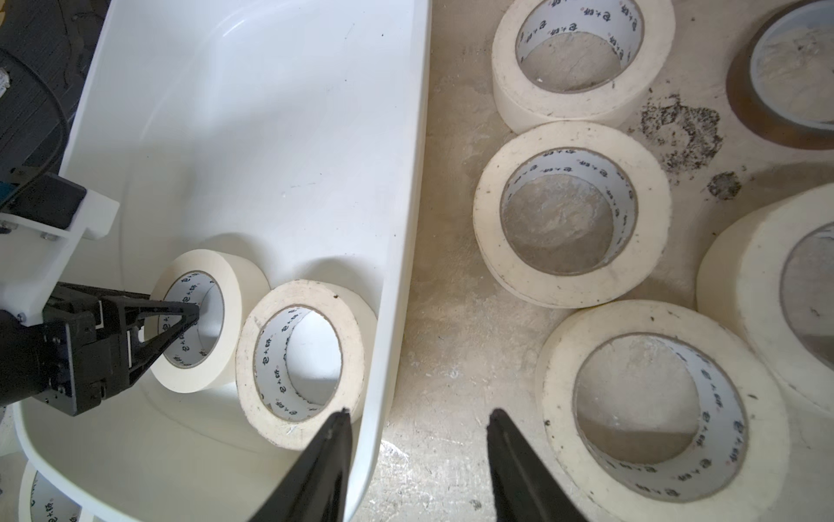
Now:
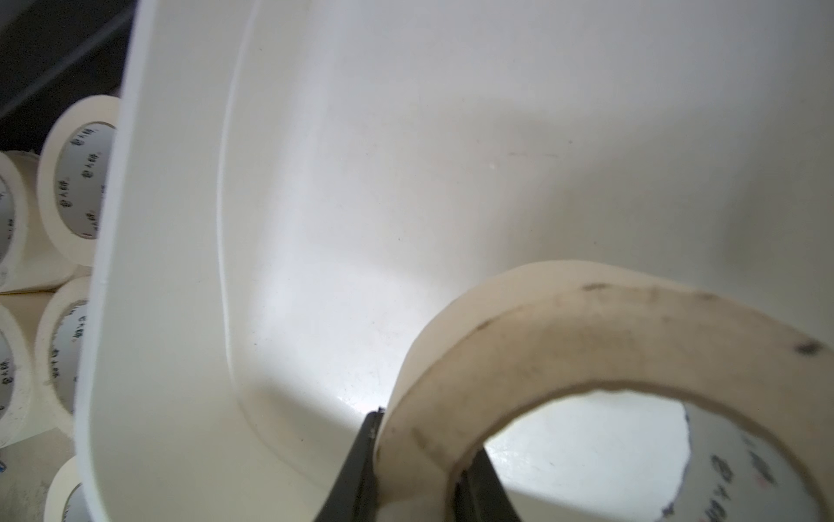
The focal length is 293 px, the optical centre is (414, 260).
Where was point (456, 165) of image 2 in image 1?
[269, 182]
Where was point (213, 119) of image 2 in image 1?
[118, 187]
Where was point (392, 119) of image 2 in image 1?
[234, 167]
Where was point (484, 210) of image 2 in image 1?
[285, 202]
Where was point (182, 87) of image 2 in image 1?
[95, 172]
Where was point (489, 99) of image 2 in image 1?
[281, 141]
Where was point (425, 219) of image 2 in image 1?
[255, 218]
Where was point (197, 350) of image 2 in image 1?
hidden
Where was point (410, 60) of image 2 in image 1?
[241, 133]
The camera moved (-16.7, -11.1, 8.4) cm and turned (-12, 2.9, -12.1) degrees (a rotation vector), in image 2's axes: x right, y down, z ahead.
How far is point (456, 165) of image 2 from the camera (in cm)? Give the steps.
In image 1: (269, 182)
Lens distortion: small
Without the rotation = (269, 182) rotated by (12, -2.9, 12.1) degrees = (264, 73)
Parallax in x = 264 - 456 = -192 px
Pixels from centre = 264 - 414 = -150 px
Depth = (focal length × move right - pixels from centre × move ahead) / parallax = (293 × (-16.7) - (-150) × 8.4) / (-192) = (-4893.1 - (-1260)) / (-192) = -3633.1 / (-192) = 18.9 cm
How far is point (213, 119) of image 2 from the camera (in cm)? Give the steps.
In image 1: (118, 187)
Lens distortion: small, but non-square pixels can throw off triangulation
Depth by eye ≈ 16.4 cm
